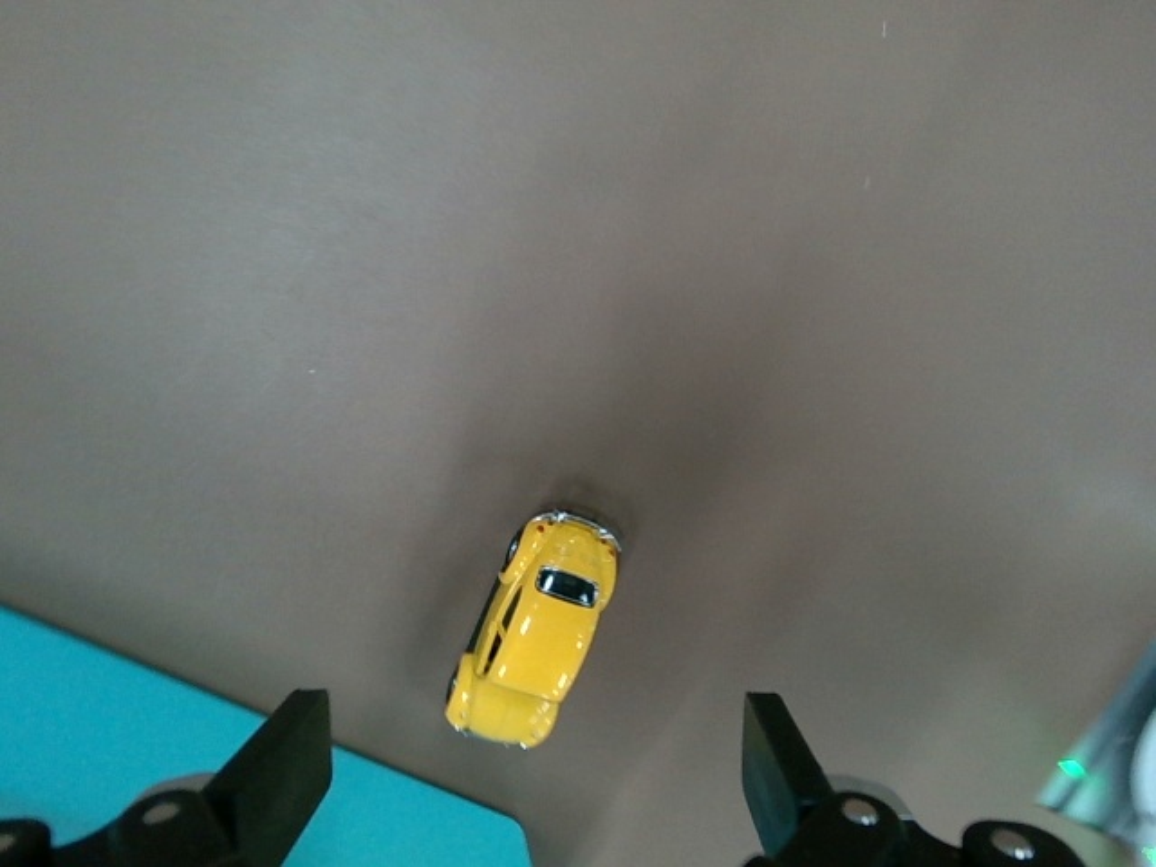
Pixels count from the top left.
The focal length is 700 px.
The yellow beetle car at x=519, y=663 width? 43 mm
